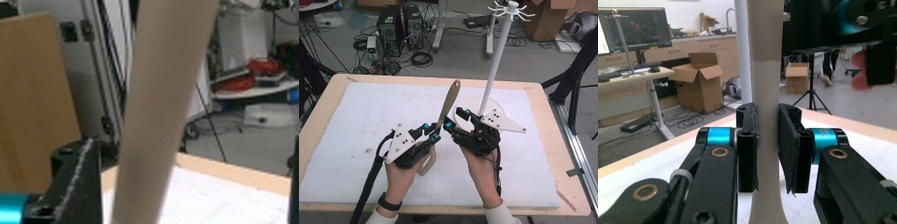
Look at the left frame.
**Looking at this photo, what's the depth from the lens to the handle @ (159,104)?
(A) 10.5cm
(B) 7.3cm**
(A) 10.5cm

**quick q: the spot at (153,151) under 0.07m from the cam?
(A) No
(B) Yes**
(A) No

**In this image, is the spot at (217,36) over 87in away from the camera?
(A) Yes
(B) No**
(A) Yes

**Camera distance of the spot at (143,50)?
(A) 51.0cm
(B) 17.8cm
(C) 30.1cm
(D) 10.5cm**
(D) 10.5cm

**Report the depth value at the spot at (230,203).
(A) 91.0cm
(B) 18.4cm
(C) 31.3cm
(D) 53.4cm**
(D) 53.4cm

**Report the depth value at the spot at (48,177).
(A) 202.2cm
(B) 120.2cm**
(A) 202.2cm

